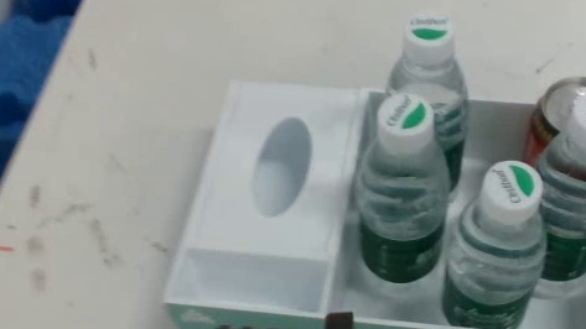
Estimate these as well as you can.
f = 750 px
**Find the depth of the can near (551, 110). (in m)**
0.518 metres

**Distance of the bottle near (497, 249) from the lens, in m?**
0.421 metres

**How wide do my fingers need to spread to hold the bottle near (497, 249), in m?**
0.053 metres

